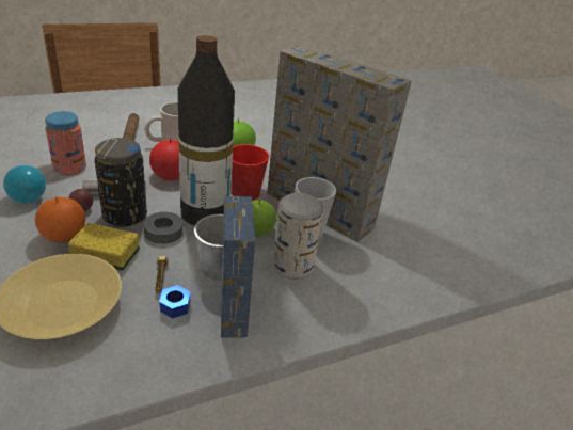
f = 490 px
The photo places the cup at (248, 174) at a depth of 88.2 centimetres.
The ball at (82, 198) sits 82.5 centimetres from the camera.
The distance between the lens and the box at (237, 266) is 58.7 centimetres.
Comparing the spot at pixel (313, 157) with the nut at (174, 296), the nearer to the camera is the nut at (174, 296).
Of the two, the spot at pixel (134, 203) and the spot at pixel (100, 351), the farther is the spot at pixel (134, 203).
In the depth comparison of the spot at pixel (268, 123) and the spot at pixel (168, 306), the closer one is the spot at pixel (168, 306).
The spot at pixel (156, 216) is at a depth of 83.0 centimetres.
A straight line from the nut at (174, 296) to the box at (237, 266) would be 16.0 centimetres long.
